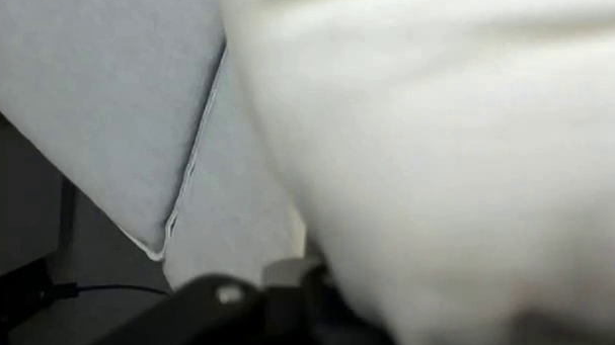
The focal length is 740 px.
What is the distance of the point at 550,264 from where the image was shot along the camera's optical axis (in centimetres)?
10.4

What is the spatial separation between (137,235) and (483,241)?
19.96 inches

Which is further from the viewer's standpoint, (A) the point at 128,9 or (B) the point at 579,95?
(A) the point at 128,9

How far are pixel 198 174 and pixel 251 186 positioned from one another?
61 millimetres

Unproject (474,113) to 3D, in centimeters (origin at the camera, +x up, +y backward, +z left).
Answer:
(0.8, -10.4, -2.2)

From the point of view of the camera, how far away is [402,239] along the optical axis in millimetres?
108

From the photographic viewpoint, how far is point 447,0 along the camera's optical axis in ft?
0.346

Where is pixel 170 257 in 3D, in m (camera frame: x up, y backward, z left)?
(-0.066, -0.567, 0.106)

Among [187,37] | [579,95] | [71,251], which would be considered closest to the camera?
[579,95]

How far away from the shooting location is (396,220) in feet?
0.357

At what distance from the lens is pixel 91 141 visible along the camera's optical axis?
578 millimetres

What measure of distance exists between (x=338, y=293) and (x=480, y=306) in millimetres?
26

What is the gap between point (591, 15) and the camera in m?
0.101

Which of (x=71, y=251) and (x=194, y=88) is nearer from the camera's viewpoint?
(x=194, y=88)

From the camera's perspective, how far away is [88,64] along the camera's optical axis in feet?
1.791

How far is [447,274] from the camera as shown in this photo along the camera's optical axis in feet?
0.350

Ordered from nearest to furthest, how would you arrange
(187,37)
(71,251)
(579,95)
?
(579,95), (187,37), (71,251)

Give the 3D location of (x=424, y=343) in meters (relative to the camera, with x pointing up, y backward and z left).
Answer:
(-0.025, -0.110, -0.017)

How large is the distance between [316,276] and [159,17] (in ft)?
1.275

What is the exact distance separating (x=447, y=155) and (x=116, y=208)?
0.513 meters

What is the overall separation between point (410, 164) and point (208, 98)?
15.35 inches

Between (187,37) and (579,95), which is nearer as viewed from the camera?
(579,95)

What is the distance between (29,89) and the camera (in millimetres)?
618
